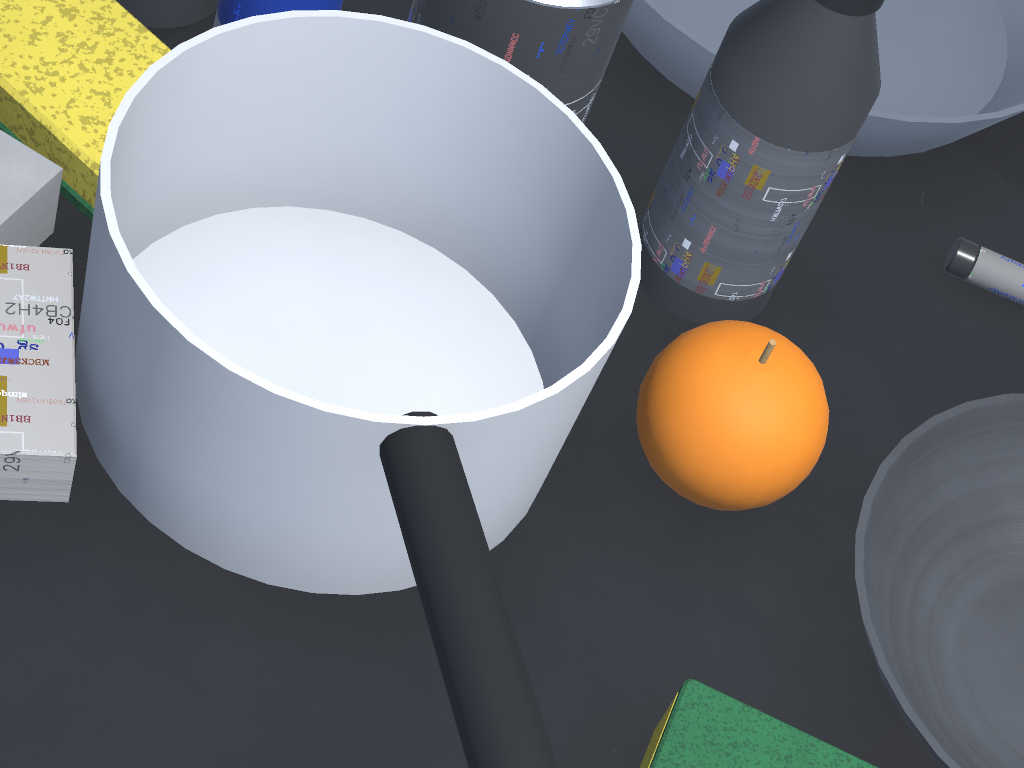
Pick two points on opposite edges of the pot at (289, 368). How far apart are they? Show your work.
Real size ≈ 16.0 cm
Edges: (78, 333), (576, 416)
Size in the image = sqrt((576 - 78)^2 + (416 - 333)^2) = 505 px
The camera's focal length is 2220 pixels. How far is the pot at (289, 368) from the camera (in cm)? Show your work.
Depth = focal length * real size / size in the image = 2220 * 16.0 / 505 = 70.3 cm
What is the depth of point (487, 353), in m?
0.778
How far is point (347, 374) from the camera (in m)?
0.756
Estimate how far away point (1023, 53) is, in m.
0.951
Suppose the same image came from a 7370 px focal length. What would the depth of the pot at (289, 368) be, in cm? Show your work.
Depth = focal length * real size / size in the image = 7370 * 16.0 / 505 = 233.5 cm
